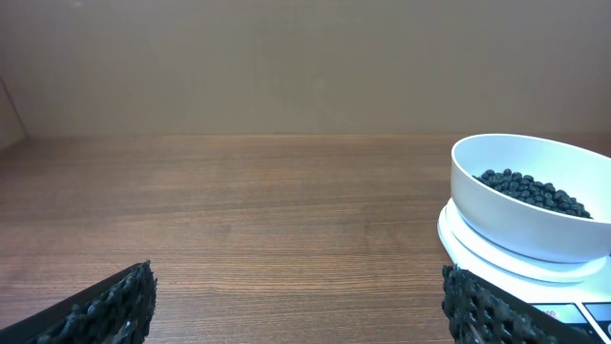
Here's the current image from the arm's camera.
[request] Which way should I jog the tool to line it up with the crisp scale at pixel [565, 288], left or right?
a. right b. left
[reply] a
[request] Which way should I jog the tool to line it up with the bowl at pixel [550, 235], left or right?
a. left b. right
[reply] b
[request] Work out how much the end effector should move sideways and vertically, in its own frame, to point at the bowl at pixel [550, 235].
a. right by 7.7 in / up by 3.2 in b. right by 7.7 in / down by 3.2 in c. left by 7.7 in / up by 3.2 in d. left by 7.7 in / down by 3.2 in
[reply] b
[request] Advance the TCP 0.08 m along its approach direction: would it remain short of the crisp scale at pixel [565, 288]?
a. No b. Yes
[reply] b
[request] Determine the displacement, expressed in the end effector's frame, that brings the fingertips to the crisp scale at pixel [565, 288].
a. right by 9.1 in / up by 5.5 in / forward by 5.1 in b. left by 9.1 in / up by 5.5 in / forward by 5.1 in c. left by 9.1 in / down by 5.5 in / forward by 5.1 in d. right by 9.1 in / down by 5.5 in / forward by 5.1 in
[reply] d
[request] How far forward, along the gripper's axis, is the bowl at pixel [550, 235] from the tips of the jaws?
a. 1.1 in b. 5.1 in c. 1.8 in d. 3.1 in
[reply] b
